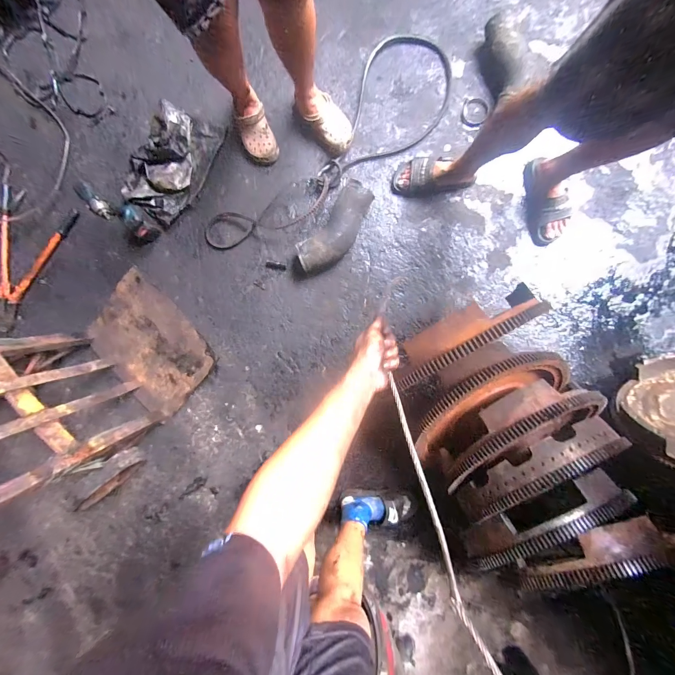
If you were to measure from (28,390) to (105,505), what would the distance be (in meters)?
0.720

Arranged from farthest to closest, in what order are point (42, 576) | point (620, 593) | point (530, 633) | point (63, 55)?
point (42, 576) → point (63, 55) → point (530, 633) → point (620, 593)

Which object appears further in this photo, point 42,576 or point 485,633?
point 42,576

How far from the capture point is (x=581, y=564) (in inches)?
29.10

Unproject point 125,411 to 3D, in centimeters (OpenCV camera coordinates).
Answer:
(-96.0, 33.8, 136.8)

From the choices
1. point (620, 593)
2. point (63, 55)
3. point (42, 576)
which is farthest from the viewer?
point (42, 576)

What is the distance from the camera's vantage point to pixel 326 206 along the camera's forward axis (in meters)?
1.151

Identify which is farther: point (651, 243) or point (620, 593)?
point (651, 243)

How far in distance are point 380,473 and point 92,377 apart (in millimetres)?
1368

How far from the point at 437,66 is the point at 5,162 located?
1895 millimetres

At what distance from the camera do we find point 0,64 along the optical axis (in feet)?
4.466

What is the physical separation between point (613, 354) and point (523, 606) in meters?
0.943

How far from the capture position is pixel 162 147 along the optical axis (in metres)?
1.194

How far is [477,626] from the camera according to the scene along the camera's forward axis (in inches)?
43.62

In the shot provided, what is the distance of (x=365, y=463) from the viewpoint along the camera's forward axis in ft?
3.987

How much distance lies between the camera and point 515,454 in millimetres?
769

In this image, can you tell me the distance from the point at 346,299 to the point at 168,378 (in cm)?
79.8

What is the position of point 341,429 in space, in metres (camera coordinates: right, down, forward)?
(0.006, 0.127, 0.416)

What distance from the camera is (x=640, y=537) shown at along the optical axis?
0.726 m

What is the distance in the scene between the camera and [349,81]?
115.3cm

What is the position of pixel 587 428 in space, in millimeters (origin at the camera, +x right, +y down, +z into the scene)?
(633, 230, 762)

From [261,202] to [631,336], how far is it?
1.449 m
